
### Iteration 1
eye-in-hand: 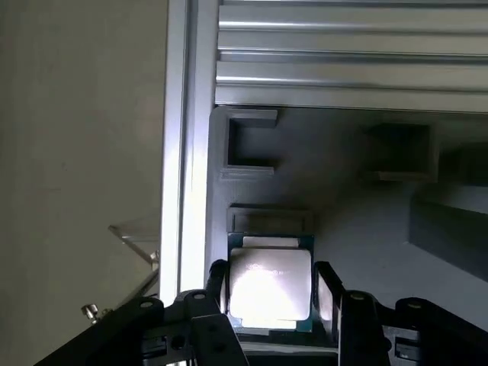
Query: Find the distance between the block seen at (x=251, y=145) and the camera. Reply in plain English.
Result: Roughly 21.2 cm.

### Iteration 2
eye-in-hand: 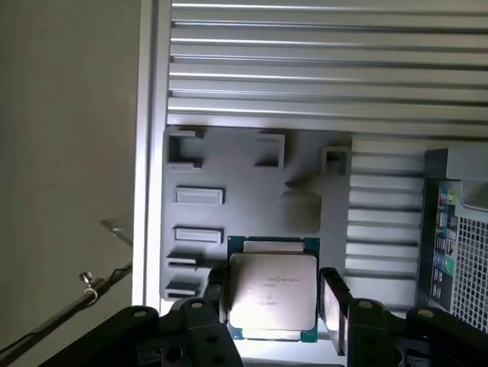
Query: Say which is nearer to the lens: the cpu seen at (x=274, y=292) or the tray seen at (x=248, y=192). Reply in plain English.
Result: I'd say the cpu.
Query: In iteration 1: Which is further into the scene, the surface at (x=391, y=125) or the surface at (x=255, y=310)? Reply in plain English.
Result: The surface at (x=391, y=125) is farther.
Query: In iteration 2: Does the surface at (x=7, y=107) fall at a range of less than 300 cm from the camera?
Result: yes
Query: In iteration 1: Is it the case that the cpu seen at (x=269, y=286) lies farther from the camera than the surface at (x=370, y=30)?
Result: no
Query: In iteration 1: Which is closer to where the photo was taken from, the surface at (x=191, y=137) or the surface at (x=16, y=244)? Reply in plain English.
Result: Closer: the surface at (x=191, y=137)
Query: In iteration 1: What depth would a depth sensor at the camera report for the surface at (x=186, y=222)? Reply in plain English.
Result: Approximately 22.5 cm.
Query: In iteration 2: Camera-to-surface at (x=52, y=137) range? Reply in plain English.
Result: I'd say 122.9 cm.
